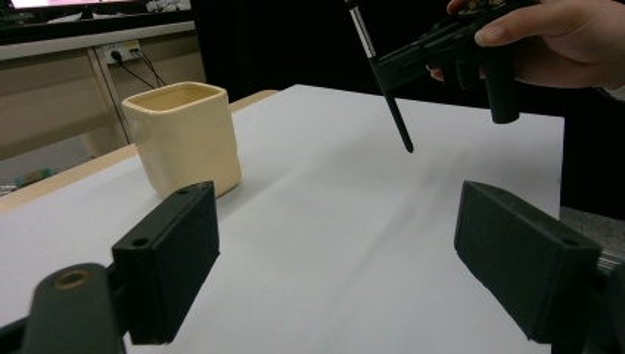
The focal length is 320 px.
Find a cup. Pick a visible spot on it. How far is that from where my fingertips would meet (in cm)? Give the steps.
Where the fingertips would meet: at (339, 198), depth: about 11.4 cm
Cup: at (179, 117), depth: about 28.2 cm
Forward = object depth - fingertip depth = 28.2 - 11.4 = 16.8 cm
Right of the fingertips: about -12.7 cm
Down from the fingertips: about -6.1 cm
Straight-line distance = sqrt(forward^2 + right^2 + down^2) = sqrt(16.8^2 + (-12.7)^2 + (-6.1)^2) = 21.9 cm
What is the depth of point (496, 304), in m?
0.22
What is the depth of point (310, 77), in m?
1.40
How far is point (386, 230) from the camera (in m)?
0.30
